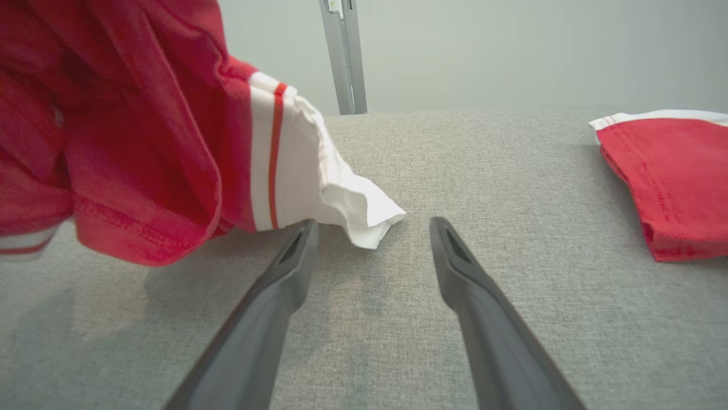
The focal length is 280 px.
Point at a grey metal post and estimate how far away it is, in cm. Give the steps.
Location: (342, 57)
Edges: (329, 58), (361, 55)
Apparent span = sqrt((361 - 329)^2 + (58 - 55)^2) = 32 px
Real span ≈ 6.9 cm
Depth = focal length * real span / apparent span = 280 * 6.9 / 32 = 60.4 cm
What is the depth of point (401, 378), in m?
0.134
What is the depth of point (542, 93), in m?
0.570
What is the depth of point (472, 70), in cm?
57.4
